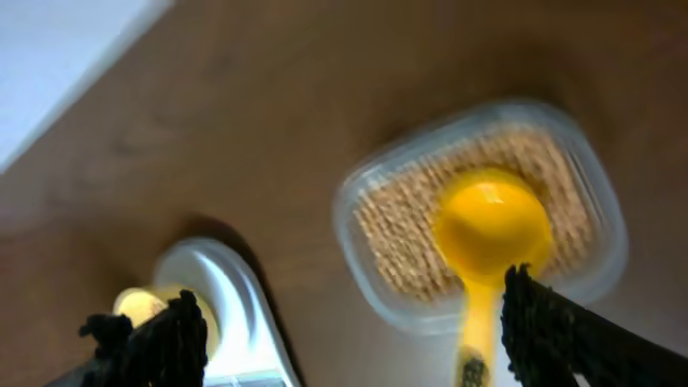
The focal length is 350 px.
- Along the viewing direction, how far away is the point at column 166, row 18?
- 40.1 cm
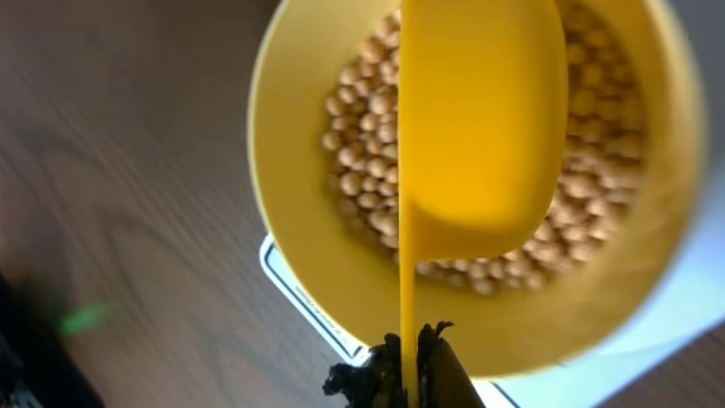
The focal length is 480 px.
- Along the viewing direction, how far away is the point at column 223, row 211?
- 28.3 cm
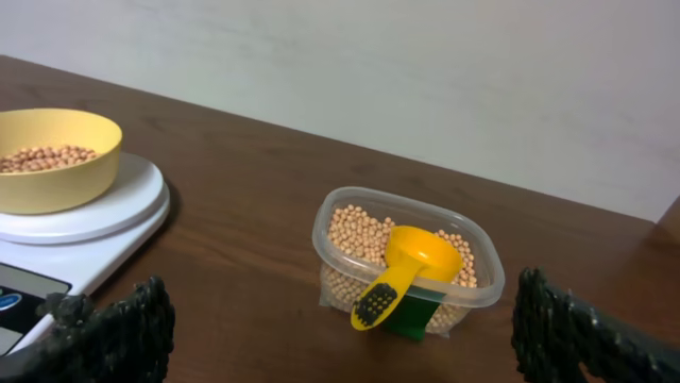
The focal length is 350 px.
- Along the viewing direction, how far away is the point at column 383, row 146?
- 62.9 cm
